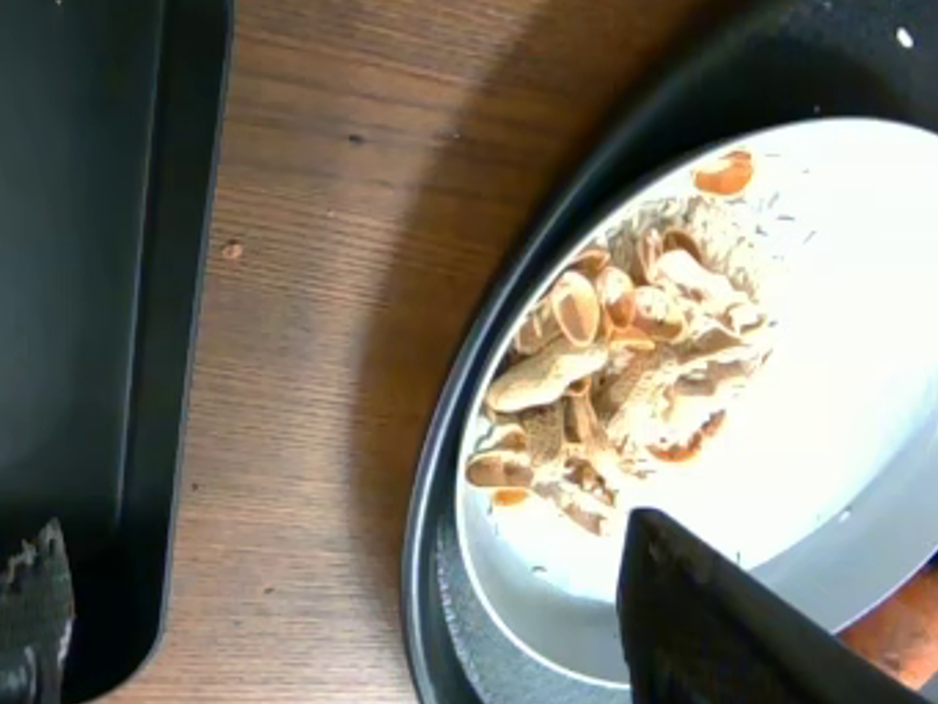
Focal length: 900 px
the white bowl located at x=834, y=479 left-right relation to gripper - right
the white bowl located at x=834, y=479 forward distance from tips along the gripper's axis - 15.9 centimetres
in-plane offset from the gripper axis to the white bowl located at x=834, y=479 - right 16.0 centimetres and down 12.7 centimetres
